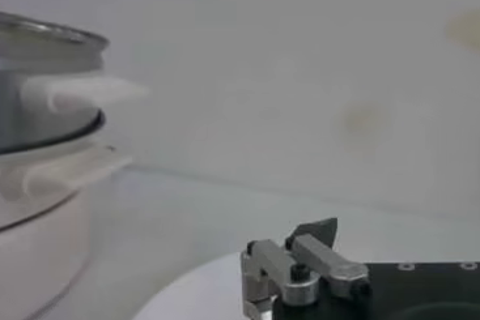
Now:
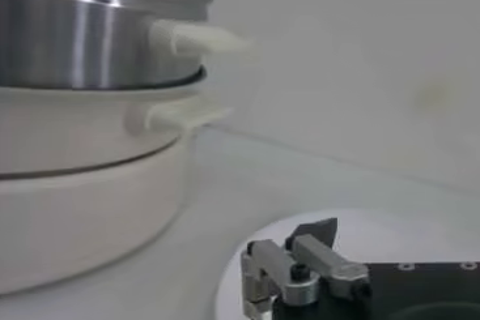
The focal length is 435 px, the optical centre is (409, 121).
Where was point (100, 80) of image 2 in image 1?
out of view
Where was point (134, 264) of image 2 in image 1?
out of view
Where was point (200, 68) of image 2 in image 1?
[98, 115]
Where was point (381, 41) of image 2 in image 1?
[305, 69]
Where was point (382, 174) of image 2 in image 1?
[316, 201]
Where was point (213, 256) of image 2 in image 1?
[122, 313]
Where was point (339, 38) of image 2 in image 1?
[261, 68]
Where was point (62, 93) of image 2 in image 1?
out of view
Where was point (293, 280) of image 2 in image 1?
on the gripper
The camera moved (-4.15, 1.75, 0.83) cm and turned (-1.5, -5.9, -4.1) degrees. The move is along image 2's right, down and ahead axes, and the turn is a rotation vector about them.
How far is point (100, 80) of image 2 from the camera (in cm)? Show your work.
Match in image 1: out of view, so can't triangulate
Depth ≈ 28.2 cm
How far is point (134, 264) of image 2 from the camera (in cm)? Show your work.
Match in image 1: out of view, so can't triangulate
Depth ≈ 35.3 cm
